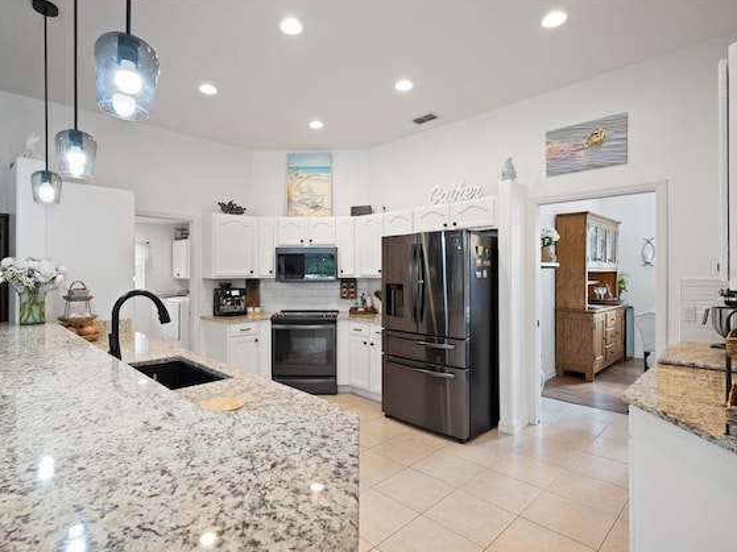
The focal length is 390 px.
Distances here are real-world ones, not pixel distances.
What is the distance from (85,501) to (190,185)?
14.6ft

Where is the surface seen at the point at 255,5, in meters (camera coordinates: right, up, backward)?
(-0.69, 1.63, -2.30)

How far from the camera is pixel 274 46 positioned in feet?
8.92

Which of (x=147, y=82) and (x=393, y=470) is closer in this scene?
(x=147, y=82)

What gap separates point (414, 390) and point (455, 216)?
1685 millimetres

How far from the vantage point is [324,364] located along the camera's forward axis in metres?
4.45

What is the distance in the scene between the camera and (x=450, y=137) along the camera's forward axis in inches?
167

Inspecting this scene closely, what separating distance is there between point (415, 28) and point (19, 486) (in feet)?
9.59

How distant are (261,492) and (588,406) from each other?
4.44m

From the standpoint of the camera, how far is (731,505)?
1.27 metres

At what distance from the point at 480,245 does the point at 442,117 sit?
1548 mm

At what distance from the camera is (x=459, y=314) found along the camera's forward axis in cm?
326

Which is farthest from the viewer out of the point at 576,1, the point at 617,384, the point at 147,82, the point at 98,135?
the point at 617,384

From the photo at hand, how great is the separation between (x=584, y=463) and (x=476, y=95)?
313 cm

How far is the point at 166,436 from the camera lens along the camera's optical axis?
805mm

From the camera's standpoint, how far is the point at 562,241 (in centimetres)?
548

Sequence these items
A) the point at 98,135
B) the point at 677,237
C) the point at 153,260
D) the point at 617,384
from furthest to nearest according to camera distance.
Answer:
the point at 153,260 → the point at 617,384 → the point at 98,135 → the point at 677,237

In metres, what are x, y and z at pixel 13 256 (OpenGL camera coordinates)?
(-3.04, 0.17, -3.16)

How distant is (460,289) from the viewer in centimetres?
325

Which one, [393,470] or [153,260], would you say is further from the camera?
[153,260]

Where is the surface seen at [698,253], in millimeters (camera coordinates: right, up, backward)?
(2321, 159, -2859)

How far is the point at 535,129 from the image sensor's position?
3.63 m

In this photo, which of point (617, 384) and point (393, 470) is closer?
point (393, 470)
